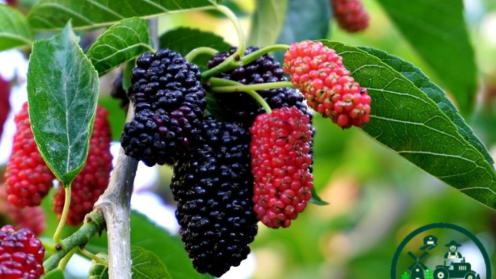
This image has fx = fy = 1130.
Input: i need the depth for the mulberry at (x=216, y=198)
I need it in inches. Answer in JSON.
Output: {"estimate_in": 8.1}
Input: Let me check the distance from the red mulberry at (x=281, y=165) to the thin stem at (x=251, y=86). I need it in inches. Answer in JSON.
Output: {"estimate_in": 0.7}
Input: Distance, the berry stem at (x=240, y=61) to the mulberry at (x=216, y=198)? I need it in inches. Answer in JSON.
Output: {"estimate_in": 1.1}
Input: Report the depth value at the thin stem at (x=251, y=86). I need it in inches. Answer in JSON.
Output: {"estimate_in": 8.4}
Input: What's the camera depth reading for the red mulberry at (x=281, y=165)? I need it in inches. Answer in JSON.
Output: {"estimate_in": 8.0}
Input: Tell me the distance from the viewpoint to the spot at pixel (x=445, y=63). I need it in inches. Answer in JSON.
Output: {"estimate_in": 12.1}
